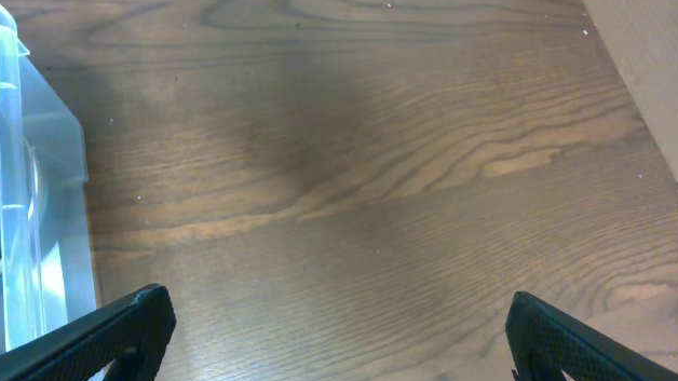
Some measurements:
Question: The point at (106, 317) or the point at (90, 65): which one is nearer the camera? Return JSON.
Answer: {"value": "point at (106, 317)"}

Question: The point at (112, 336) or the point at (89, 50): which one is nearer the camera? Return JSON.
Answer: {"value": "point at (112, 336)"}

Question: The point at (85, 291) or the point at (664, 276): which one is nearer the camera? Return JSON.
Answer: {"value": "point at (85, 291)"}

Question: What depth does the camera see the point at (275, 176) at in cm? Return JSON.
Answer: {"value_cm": 36.8}

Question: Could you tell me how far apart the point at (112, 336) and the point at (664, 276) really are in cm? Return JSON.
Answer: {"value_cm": 56.3}

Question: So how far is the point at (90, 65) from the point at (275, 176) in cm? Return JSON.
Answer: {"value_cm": 23.1}

